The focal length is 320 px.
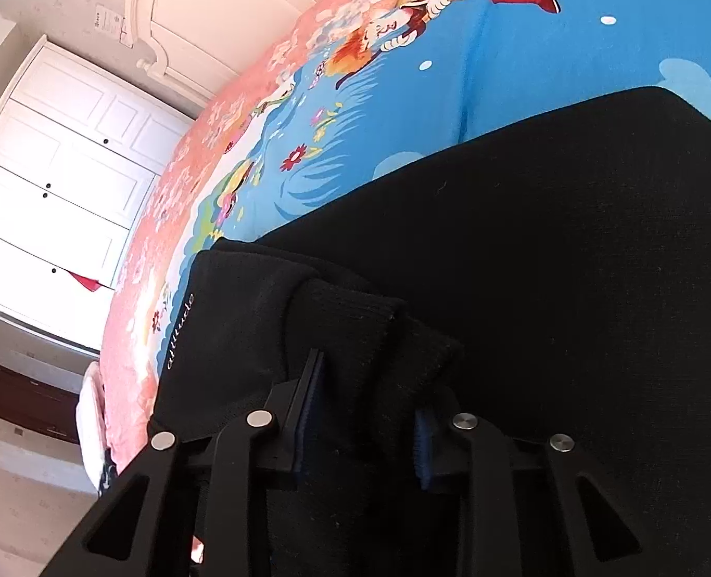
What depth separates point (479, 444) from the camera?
0.219 ft

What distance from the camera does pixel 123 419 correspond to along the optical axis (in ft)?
2.175

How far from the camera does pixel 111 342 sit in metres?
1.067

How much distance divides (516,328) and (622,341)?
0.038 metres

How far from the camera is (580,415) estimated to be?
0.075 m

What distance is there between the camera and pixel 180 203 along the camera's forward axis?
80.5 cm

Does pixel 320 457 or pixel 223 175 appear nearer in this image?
pixel 320 457

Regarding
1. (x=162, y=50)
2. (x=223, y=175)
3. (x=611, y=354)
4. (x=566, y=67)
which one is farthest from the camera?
(x=162, y=50)

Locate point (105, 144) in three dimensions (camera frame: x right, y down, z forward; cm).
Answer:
(-159.5, -89.5, 142.4)

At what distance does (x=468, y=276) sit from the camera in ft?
0.379

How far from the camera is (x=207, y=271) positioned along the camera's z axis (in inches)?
8.56

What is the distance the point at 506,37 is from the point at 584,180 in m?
0.166

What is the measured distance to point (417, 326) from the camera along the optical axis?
104 mm

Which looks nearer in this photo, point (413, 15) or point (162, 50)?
point (413, 15)

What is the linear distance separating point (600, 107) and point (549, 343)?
0.091 metres

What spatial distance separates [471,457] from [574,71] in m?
0.197

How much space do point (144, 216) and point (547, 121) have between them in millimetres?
1699

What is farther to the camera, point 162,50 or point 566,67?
point 162,50

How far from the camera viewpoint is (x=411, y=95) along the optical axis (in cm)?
20.5

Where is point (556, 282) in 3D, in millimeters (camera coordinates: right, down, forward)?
(65, -2, 90)

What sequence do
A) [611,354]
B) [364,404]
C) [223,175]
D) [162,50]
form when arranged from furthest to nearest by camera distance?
1. [162,50]
2. [223,175]
3. [364,404]
4. [611,354]

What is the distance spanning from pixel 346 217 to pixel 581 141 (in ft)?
0.391

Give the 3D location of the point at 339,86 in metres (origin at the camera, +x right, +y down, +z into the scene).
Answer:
(-0.020, -0.220, 0.300)
